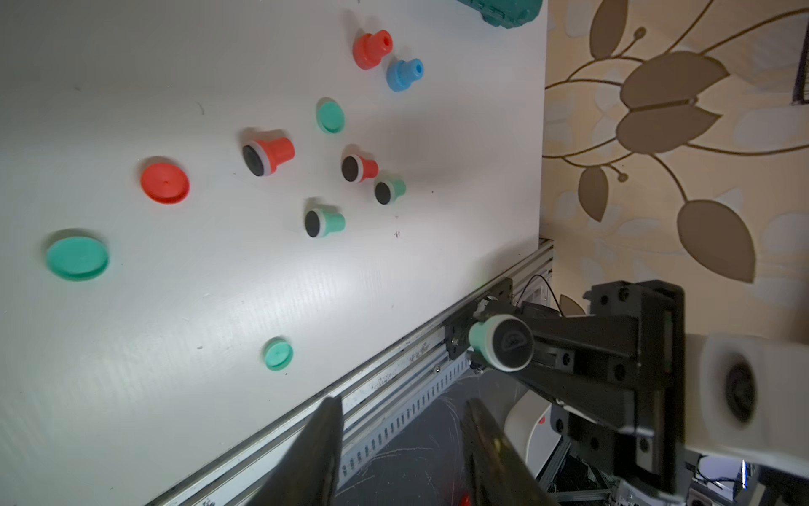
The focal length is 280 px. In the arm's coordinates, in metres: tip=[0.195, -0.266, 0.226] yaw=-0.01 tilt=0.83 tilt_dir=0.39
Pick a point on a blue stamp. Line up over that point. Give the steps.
Blue stamp: pixel (405, 74)
Spot straight below the gripper: (233, 285)
Gap right in the picture ≈ 0.165 m
Gap up in the picture ≈ 0.185 m
Picture right, in the arm's axes = (cos(yaw), sin(yaw)) = (cos(-0.01), sin(-0.01)) = (1.000, -0.010)
Picture up, in the arm's axes = (-sin(yaw), cos(yaw)) = (0.010, 1.000)
Move = gap right × picture right + gap up × picture up = 0.165 × (1.000, -0.010) + 0.185 × (0.010, 1.000) = (0.167, 0.183) m
New position = tip + move = (0.195, -0.266) + (0.167, 0.183) = (0.362, -0.083) m
Length of the move = √(0.167² + 0.183²) = 0.248 m
Lined up to begin with (within 0.02 m)? 0.248 ≥ 0.02, so no
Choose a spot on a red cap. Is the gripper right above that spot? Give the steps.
Red cap: pixel (165, 183)
Spot straight below the gripper: (233, 285)
Gap right in the picture ≈ -0.035 m
Gap up in the picture ≈ 0.079 m
Picture right, in the arm's axes = (cos(yaw), sin(yaw)) = (cos(-0.01), sin(-0.01)) = (1.000, -0.010)
Picture up, in the arm's axes = (-sin(yaw), cos(yaw)) = (0.010, 1.000)
Move = gap right × picture right + gap up × picture up = -0.035 × (1.000, -0.010) + 0.079 × (0.010, 1.000) = (-0.034, 0.079) m
New position = tip + move = (0.195, -0.266) + (-0.034, 0.079) = (0.161, -0.187) m
Length of the move = √((-0.034)² + 0.079²) = 0.086 m
Lined up (within 0.02 m)? 0.086 ≥ 0.02, so no
